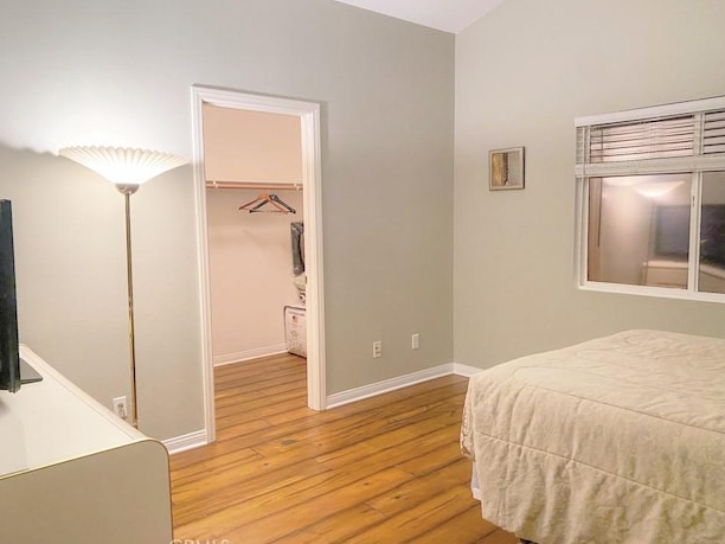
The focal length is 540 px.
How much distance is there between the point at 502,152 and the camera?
13.8ft

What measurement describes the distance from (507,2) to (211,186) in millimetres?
2847

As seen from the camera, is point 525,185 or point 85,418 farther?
point 525,185

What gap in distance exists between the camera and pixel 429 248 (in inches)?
176

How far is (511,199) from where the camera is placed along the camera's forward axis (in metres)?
4.21

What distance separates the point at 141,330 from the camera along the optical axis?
9.93ft

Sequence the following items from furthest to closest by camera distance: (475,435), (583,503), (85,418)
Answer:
(475,435), (583,503), (85,418)

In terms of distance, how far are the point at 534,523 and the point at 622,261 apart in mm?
2318

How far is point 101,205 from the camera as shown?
2853 millimetres

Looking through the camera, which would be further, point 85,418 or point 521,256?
point 521,256

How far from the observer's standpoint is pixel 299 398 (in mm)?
4121

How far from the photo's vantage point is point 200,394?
3.28m

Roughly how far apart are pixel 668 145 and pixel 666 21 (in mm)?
738

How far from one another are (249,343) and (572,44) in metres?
3.75

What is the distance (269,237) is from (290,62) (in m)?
2.20

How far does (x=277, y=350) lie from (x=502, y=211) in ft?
8.72

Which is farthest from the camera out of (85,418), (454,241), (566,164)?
(454,241)

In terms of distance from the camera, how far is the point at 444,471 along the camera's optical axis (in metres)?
2.92

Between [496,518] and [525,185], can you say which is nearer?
[496,518]

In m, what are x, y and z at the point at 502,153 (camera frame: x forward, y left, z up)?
(4.23, -1.09, 0.92)

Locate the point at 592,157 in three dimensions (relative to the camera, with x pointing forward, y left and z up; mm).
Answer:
(3765, -1594, 795)

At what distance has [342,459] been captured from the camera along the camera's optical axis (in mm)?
3087

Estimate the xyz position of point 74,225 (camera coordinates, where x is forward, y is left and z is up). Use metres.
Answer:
(2.77, 1.47, 0.23)
